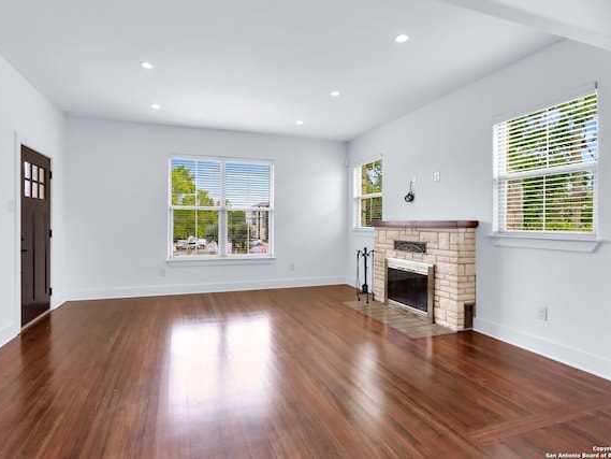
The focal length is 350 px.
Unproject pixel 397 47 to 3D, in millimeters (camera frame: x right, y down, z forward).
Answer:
(838, -1653, 3256)

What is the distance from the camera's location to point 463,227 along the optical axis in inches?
157

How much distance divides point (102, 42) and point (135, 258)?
3446 mm

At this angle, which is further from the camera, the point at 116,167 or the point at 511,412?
the point at 116,167

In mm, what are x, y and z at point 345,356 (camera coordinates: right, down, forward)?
(356, 1145, 3212)

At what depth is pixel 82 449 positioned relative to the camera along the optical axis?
183 centimetres

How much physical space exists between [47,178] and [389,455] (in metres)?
5.10

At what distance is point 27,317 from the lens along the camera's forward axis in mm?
3990

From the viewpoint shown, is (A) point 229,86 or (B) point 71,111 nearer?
(A) point 229,86

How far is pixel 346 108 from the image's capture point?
494 cm

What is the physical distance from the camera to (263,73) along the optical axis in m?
3.78

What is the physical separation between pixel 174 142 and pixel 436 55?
4199 mm

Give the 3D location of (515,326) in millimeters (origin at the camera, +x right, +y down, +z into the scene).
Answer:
(2095, 964, 3602)

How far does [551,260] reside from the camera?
3.28 meters

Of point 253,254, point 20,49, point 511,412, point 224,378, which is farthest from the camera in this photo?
point 253,254

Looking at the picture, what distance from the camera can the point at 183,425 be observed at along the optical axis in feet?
6.81

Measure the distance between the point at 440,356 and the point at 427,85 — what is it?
9.68 ft

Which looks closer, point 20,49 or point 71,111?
point 20,49

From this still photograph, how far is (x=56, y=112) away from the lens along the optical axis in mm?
4868

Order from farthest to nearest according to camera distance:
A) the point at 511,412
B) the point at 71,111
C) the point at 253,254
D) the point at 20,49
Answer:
the point at 253,254 → the point at 71,111 → the point at 20,49 → the point at 511,412

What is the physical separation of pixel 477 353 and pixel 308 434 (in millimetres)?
2059

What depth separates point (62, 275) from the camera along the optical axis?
518 cm

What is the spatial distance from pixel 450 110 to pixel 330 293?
3.28m
